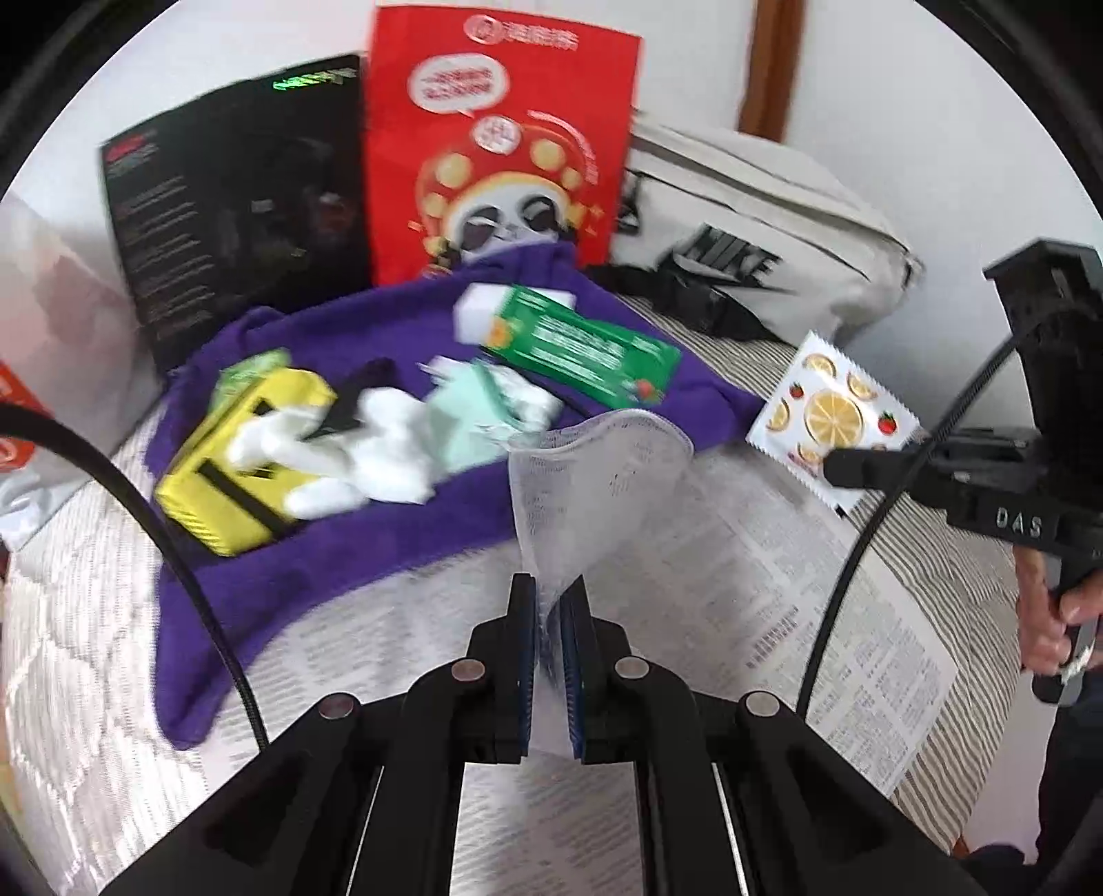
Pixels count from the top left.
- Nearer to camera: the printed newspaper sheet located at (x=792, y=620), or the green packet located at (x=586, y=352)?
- Going with the printed newspaper sheet.
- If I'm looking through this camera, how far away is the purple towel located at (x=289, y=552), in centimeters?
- 15.2 centimeters or so.
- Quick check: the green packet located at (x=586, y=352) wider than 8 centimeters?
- nope
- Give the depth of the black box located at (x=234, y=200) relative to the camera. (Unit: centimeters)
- Maybe 18.9 centimeters.
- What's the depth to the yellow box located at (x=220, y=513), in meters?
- Maybe 0.156 meters.
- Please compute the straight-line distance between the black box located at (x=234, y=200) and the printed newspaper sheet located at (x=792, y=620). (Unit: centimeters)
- ~44.4 centimeters
